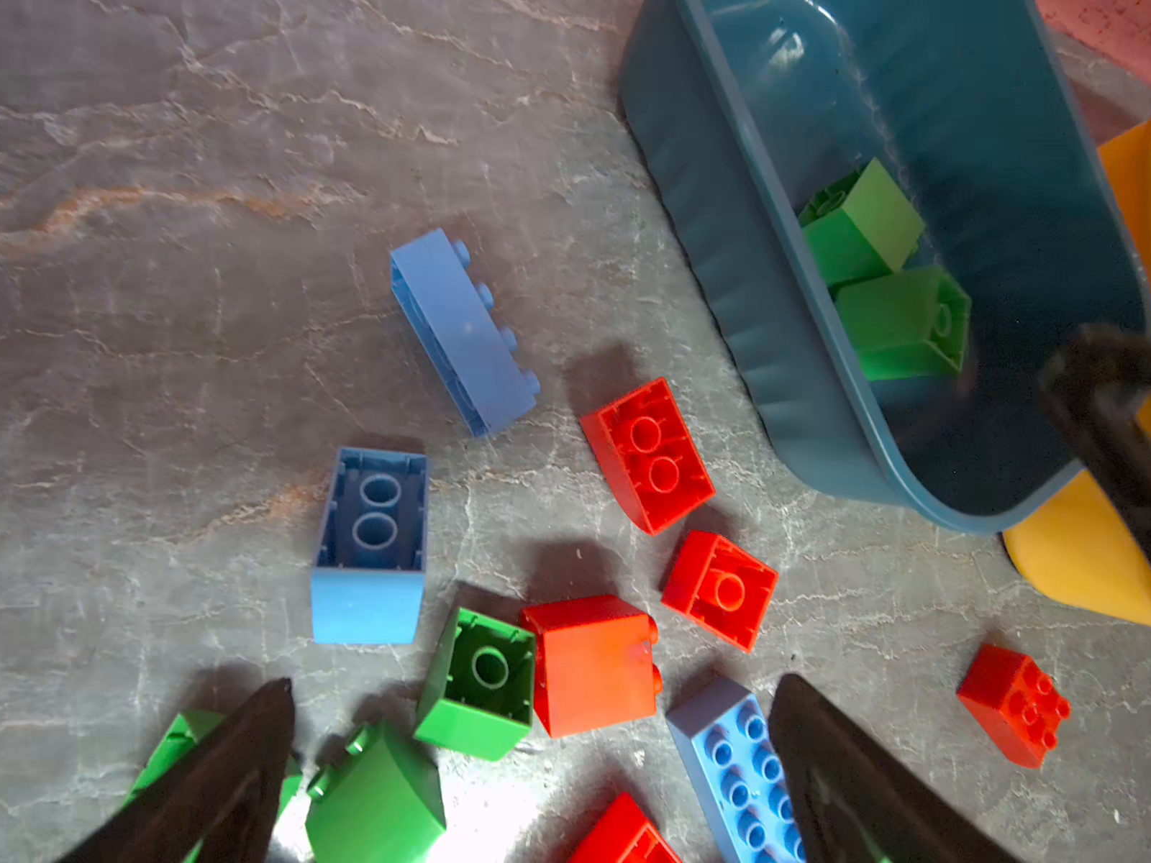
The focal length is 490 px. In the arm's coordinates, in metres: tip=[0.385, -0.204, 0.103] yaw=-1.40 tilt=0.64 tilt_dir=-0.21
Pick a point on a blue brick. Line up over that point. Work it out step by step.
Blue brick: pixel (491, 387)
Spot straight below the gripper: (465, 611)
Gap right in the image ≈ 0.005 m
Gap up in the image ≈ 0.071 m
Image right, in the arm's axes = (cos(yaw), sin(yaw)) = (cos(-1.40), sin(-1.40)) = (0.170, -0.985)
Image up, in the arm's axes = (-sin(yaw), cos(yaw)) = (0.985, 0.170)
Move = gap right · image right + gap up · image up = 0.005 · (0.170, -0.985) + 0.071 · (0.985, 0.170) = (0.071, 0.007) m
New position = tip + move = (0.385, -0.204) + (0.071, 0.007) = (0.456, -0.197) m
Distance to move = √(0.071² + 0.007²) = 0.071 m
Lined up to begin with (within 0.02 m)? 0.071 ≥ 0.02, so no
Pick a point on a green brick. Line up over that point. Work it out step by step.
Green brick: pixel (477, 690)
Spot straight below the gripper: (465, 611)
Gap right in the image ≈ 0.002 m
Gap up in the image ≈ -0.022 m
Image right, in the arm's axes = (cos(yaw), sin(yaw)) = (cos(-1.40), sin(-1.40)) = (0.170, -0.985)
Image up, in the arm's axes = (-sin(yaw), cos(yaw)) = (0.985, 0.170)
Move = gap right · image right + gap up · image up = 0.002 · (0.170, -0.985) + (-0.022) · (0.985, 0.170) = (-0.021, -0.006) m
New position = tip + move = (0.385, -0.204) + (-0.021, -0.006) = (0.364, -0.210) m
Distance to move = √((-0.021)² + (-0.006)²) = 0.022 m
Lined up to begin with (within 0.02 m)? 0.022 ≥ 0.02, so no
